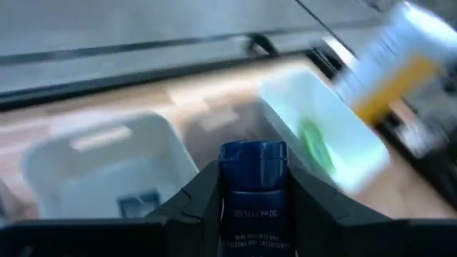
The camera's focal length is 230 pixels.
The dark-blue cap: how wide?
around 18 millimeters

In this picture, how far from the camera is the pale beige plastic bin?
around 289 millimeters

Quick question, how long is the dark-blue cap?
around 25 millimeters

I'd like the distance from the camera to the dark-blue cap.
around 82 millimeters

